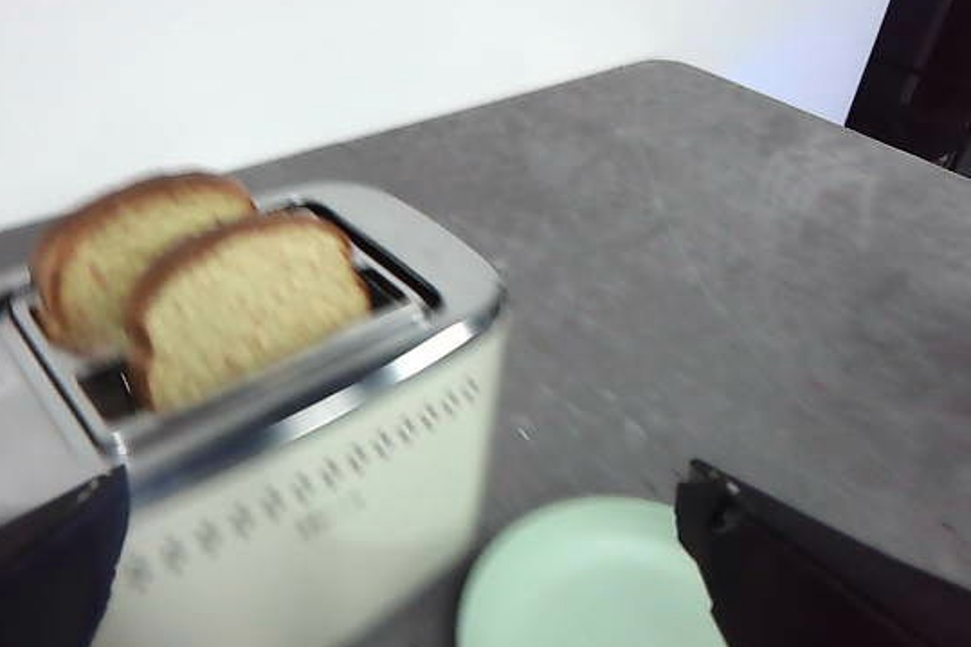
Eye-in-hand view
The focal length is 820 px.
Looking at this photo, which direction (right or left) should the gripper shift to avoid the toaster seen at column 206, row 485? right
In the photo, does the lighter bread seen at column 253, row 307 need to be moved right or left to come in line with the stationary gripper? right
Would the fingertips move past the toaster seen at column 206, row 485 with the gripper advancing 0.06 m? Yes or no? no
